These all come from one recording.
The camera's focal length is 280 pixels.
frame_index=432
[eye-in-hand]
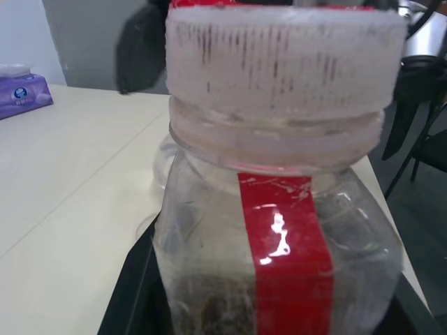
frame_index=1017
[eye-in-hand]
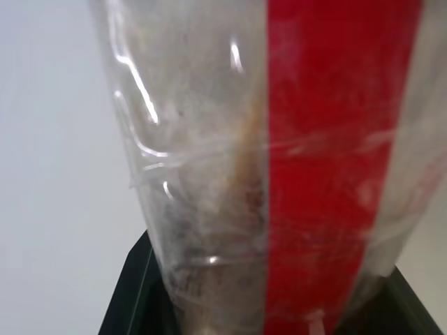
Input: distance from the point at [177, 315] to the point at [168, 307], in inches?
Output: around 0.2 inches
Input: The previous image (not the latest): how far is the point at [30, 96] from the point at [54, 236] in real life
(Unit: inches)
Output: around 18.6 inches
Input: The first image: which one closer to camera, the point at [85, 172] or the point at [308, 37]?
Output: the point at [308, 37]
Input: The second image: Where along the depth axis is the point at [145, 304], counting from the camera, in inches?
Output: around 2.3 inches
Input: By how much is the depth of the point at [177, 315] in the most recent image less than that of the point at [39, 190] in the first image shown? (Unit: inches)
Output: 11.8 inches
